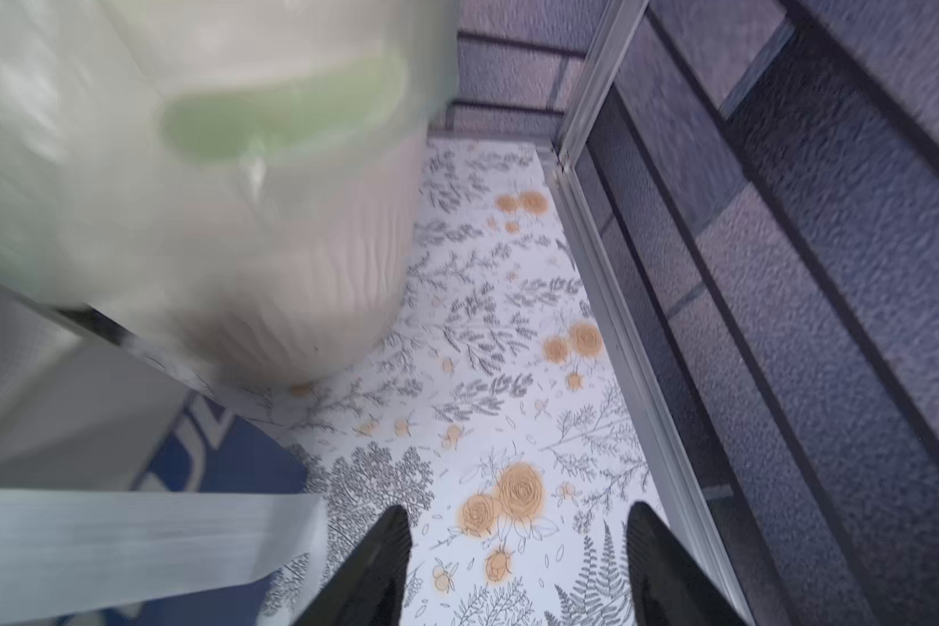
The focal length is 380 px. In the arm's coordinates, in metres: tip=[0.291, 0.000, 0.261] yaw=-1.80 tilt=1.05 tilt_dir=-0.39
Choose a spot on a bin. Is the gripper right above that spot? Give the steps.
Bin: pixel (294, 295)
Going straight down, the gripper lands at: (433, 551)
Gap right in the image ≈ -0.106 m
Gap up in the image ≈ 0.115 m
Image right, in the arm's axes = (cos(yaw), sin(yaw)) = (cos(-1.80), sin(-1.80)) = (-0.227, -0.974)
Image up, in the arm's axes = (-sin(yaw), cos(yaw)) = (0.974, -0.227)
Move = gap right × image right + gap up × image up = -0.106 × (-0.227, -0.974) + 0.115 × (0.974, -0.227) = (0.136, 0.077) m
Goal = tip + move = (0.291, 0.000) + (0.136, 0.077) = (0.427, 0.077) m
Distance to move = √(0.136² + 0.077²) = 0.156 m
Lined up (within 0.02 m)? 0.156 ≥ 0.02, so no
